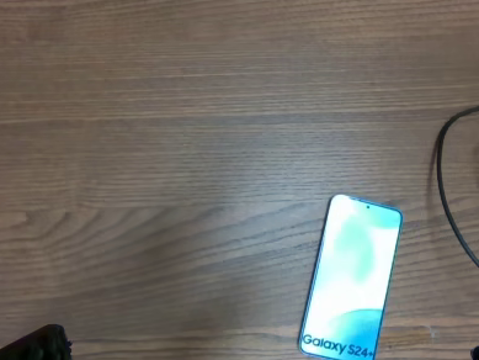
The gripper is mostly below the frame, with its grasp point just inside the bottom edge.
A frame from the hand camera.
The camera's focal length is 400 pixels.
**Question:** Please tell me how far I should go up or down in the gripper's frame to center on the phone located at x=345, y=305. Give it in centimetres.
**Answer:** Down by 18.6 cm

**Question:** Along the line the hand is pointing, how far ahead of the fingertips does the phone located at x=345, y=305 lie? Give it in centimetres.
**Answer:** 23.7 cm

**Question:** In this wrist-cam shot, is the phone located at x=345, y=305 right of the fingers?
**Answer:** Yes

